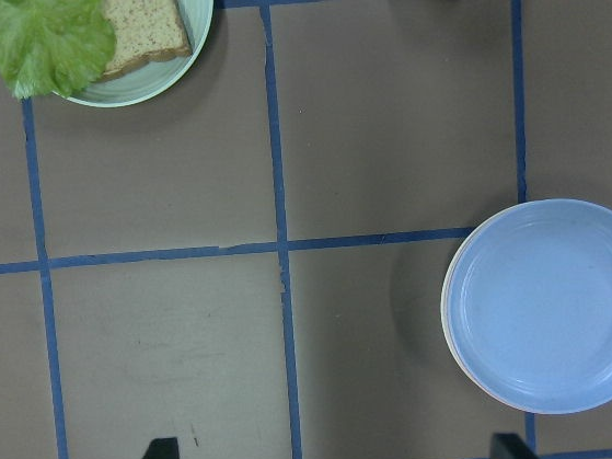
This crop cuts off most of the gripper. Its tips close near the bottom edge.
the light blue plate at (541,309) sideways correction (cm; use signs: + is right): 24
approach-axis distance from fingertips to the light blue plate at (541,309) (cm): 35
